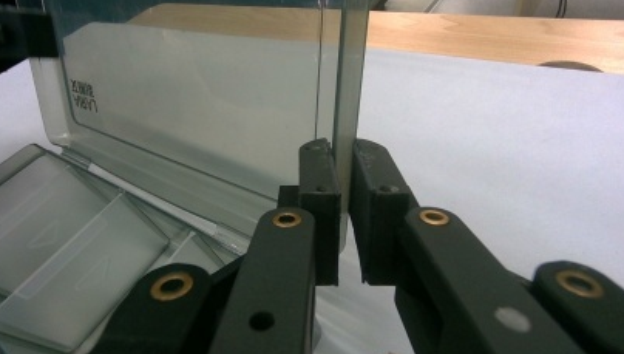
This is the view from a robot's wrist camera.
Pixel <368, 102> or pixel <158, 127>: which one is farther away from the camera?
Answer: Pixel <368, 102>.
Which is the closer of the two, pixel <428, 235> or the lid at pixel <198, 91>?
Answer: It looks like pixel <428, 235> is nearer.
Pixel <539, 39> vs pixel <516, 204>: is the first one nearer the camera? (yes/no)
Answer: No.
Where along the depth axis is pixel <420, 68>, counting from the camera?
Answer: Approximately 0.228 m.
Depth to pixel <27, 238>, please.
Answer: I'd say 0.161 m.
Give an estimate of the distance between pixel <516, 204> and the lid at pixel <198, 91>.
Answer: I get 0.148 m.
Measure how far pixel <420, 68> and pixel <539, 39> are from each other.
Answer: Just about 0.109 m.
